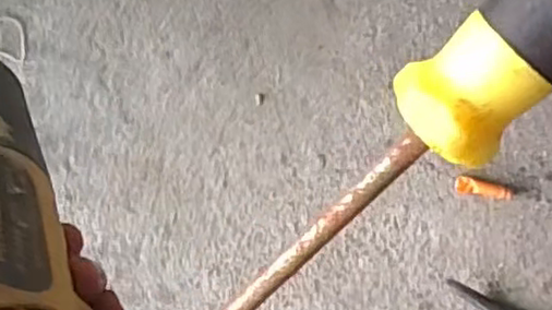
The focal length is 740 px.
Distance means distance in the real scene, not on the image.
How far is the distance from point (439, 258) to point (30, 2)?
321 millimetres

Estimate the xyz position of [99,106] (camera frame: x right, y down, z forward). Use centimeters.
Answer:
(-11.9, -3.3, 49.6)

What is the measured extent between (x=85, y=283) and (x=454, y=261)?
282 millimetres

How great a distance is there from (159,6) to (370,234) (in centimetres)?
20.4

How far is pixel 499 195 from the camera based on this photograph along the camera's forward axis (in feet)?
1.529

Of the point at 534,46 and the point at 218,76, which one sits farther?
the point at 218,76

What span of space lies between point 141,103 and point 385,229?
182mm

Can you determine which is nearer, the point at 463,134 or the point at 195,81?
the point at 463,134

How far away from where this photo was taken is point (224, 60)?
483mm

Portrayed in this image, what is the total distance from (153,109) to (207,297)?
13.2 cm

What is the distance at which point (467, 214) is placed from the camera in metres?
0.474

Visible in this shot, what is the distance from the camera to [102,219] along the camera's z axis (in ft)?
1.652

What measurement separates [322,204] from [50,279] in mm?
270

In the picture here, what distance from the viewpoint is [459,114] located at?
0.148 meters

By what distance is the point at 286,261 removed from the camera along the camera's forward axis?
178mm

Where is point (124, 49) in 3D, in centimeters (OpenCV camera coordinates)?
(-10.1, -7.0, 49.0)

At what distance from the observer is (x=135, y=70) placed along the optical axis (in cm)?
49.0

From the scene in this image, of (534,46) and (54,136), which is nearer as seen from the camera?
(534,46)

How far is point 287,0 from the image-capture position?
475mm

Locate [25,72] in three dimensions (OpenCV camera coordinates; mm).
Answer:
(-170, -56, 497)

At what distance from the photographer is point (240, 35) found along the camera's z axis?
480 millimetres
